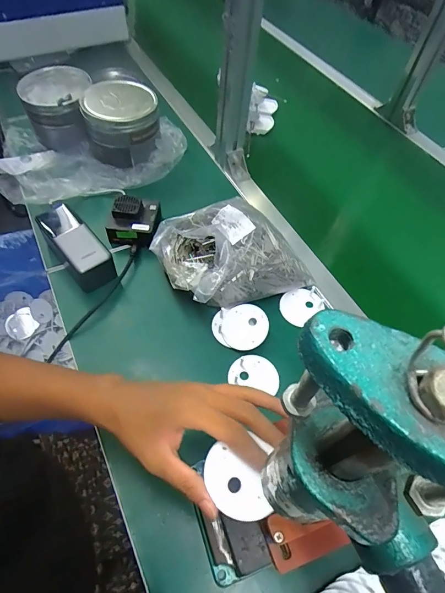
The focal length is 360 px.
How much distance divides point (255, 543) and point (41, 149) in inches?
27.20

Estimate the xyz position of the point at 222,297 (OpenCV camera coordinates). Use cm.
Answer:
(0.0, 0.2, 49.0)

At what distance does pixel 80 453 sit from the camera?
0.544 meters

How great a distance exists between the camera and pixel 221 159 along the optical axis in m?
0.664

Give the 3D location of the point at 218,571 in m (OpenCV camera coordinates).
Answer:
(-0.003, 0.262, 0.342)

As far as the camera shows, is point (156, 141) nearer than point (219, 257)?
No

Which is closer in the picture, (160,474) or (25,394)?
(160,474)

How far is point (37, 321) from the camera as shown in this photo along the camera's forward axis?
898 millimetres

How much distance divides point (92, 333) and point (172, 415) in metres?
0.250

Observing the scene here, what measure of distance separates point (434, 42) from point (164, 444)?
0.837 m

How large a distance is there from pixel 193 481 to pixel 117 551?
361 mm

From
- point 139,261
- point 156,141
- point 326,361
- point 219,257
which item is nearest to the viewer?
point 326,361

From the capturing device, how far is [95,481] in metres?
0.513

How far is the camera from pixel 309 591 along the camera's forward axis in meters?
0.338

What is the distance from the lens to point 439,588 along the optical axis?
0.161m

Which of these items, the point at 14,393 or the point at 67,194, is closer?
the point at 14,393

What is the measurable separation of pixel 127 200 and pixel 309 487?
488 mm

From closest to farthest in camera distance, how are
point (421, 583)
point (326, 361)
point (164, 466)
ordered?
point (326, 361) < point (421, 583) < point (164, 466)

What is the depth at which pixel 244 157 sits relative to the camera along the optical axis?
0.670 meters

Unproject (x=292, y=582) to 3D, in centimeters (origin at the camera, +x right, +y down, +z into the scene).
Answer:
(6.7, 27.3, 34.2)

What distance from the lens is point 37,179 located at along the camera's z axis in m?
0.603

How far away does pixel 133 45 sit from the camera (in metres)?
1.278

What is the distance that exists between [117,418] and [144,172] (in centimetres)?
46.6
